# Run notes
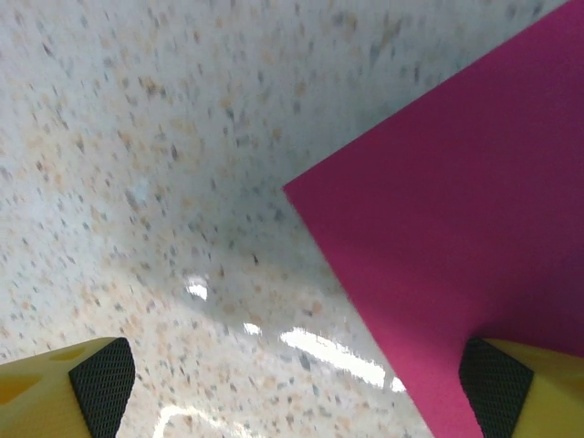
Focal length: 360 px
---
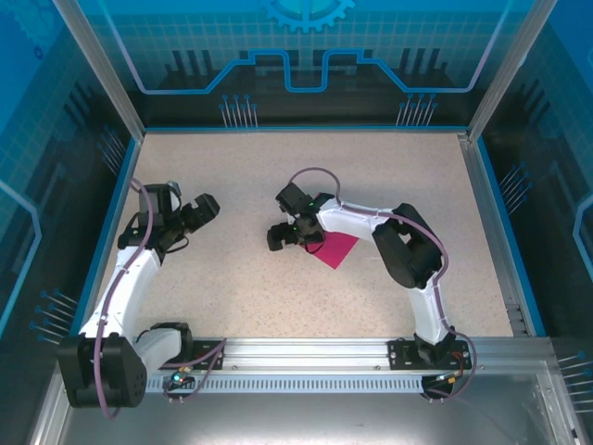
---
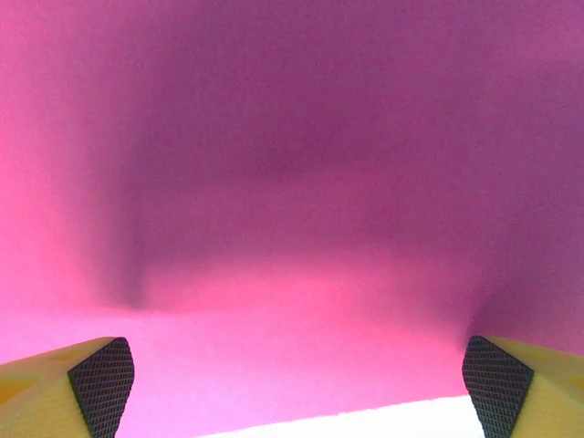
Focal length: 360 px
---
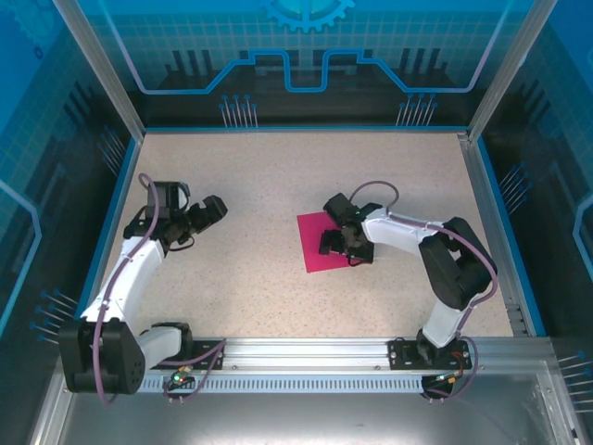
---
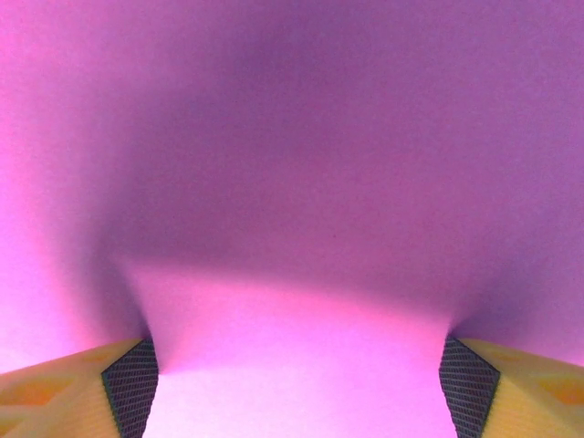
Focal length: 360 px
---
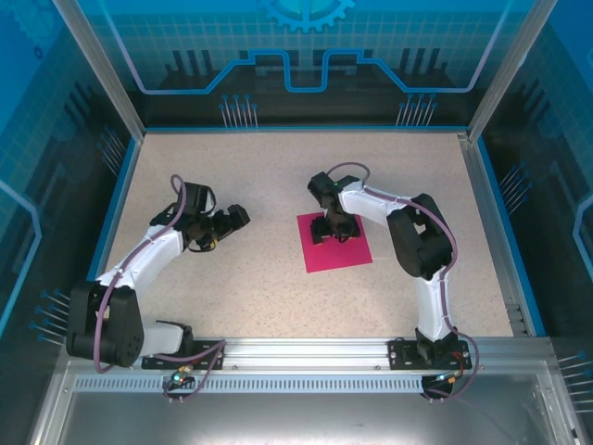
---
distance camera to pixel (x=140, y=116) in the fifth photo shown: 6.9 centimetres
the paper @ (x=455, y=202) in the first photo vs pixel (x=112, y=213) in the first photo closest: The paper @ (x=455, y=202) in the first photo
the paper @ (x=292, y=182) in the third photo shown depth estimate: 9.0 centimetres
